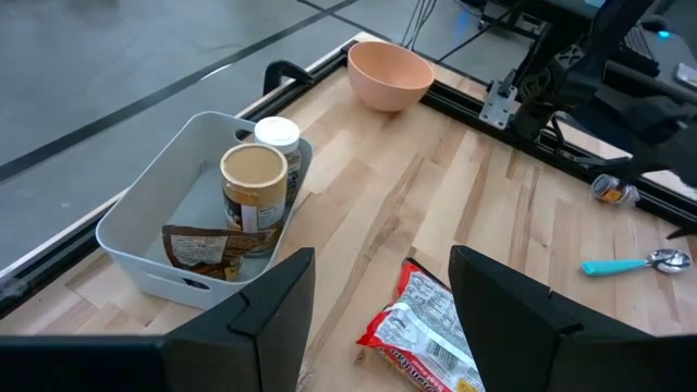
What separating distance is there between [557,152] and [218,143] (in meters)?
0.563

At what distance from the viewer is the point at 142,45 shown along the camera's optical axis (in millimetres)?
2118

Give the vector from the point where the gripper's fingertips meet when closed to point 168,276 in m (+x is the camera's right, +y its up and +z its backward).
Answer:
(-0.154, -0.041, -0.166)

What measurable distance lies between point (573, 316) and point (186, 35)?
2717 millimetres

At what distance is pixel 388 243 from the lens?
0.434 metres

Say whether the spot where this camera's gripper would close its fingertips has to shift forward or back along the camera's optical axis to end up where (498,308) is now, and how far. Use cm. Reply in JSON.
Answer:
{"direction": "back", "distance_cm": 3.2}

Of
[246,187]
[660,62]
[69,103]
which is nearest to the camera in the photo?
[246,187]

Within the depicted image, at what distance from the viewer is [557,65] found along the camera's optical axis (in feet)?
1.716

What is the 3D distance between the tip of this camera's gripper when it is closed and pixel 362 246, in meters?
0.314

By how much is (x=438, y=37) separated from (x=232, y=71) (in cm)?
180.6

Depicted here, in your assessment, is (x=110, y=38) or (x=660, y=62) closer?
(x=660, y=62)

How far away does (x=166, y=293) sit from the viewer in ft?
1.016

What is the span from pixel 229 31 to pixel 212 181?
7.925ft

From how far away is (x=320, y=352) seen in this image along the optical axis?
1.087ft

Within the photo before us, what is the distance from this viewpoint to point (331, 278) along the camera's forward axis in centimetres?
38.5

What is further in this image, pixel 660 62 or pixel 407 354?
pixel 660 62

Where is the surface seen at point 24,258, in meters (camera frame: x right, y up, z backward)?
(-0.294, -0.053, -0.313)

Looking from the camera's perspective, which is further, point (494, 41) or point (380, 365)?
point (494, 41)

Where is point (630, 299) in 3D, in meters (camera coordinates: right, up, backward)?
(0.368, -0.133, -0.461)

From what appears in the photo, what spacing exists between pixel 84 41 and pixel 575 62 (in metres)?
2.507

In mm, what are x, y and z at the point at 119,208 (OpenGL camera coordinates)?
(-194, -8, -292)

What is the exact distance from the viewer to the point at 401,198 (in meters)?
0.490

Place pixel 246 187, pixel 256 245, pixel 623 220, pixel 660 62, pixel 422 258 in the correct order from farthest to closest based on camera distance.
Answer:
pixel 660 62, pixel 623 220, pixel 422 258, pixel 256 245, pixel 246 187

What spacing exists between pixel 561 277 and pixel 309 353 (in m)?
0.345

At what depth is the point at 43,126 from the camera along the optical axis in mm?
1551

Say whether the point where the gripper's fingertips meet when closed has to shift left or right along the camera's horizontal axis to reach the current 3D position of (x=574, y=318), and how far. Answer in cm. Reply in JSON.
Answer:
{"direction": "right", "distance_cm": 3.0}

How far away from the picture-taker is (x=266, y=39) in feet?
8.053
